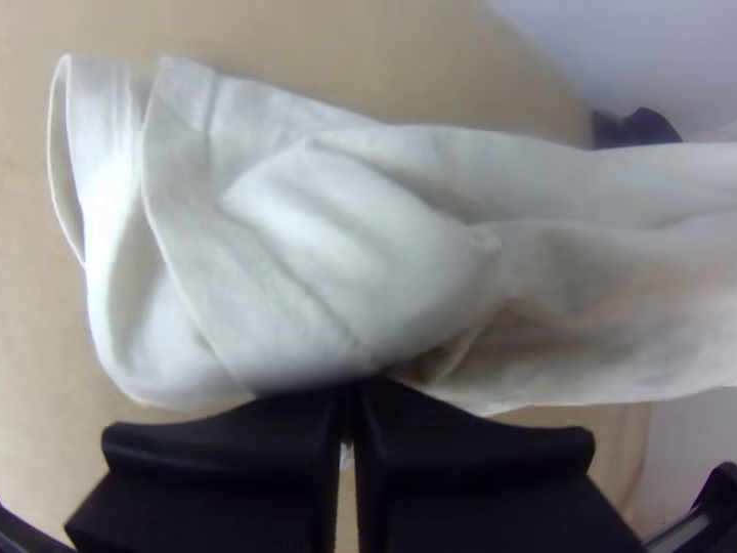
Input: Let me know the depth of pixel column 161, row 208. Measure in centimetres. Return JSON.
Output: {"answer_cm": 9.4}
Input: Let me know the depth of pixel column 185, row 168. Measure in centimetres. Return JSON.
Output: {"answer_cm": 10.4}
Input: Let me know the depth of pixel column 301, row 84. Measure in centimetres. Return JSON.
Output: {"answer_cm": 14.6}
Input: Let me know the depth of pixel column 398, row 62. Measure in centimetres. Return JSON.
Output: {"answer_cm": 18.8}
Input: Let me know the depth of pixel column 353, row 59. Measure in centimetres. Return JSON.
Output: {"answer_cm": 16.8}
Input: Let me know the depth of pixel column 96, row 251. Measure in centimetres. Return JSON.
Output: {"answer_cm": 8.6}
